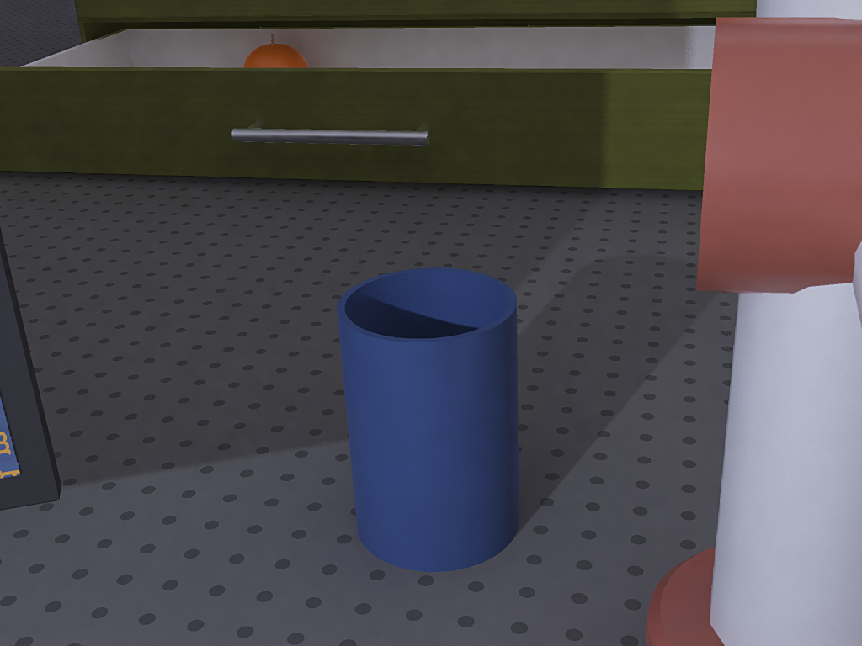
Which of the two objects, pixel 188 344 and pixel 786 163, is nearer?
pixel 786 163

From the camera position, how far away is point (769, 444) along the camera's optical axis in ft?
0.932

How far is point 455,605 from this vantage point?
1.308ft

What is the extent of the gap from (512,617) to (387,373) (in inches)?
4.11

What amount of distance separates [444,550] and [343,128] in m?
0.510

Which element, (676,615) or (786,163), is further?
(676,615)

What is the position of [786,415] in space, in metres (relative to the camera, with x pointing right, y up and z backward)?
(0.095, -0.025, -0.276)

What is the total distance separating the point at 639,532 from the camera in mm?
435

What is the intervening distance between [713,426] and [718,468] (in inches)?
1.47

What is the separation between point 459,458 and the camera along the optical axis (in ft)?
1.297

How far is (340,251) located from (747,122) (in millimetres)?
521

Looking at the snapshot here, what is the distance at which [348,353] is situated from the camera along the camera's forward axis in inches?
15.49

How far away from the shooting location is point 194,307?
66.5 cm

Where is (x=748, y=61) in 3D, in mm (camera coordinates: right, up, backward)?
(75, 62, -244)

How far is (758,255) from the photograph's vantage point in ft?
0.821

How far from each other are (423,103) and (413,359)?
1.600 feet

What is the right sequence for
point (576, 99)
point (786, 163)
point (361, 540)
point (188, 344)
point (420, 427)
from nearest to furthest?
point (786, 163), point (420, 427), point (361, 540), point (188, 344), point (576, 99)

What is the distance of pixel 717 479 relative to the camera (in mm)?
467

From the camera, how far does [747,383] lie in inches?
11.26

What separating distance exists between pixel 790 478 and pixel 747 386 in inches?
1.07

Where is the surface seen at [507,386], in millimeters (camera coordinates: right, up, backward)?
(29, -25, -399)

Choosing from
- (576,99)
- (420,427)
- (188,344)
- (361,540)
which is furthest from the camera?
(576,99)

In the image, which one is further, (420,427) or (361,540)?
(361,540)
